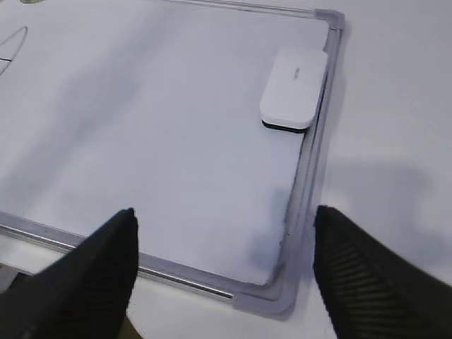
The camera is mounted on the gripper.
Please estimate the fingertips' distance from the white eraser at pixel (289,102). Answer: roughly 11.5 in
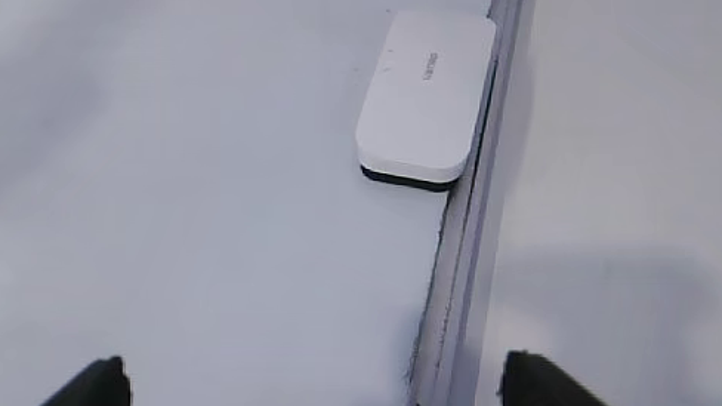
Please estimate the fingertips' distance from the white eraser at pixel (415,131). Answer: roughly 11.3 in
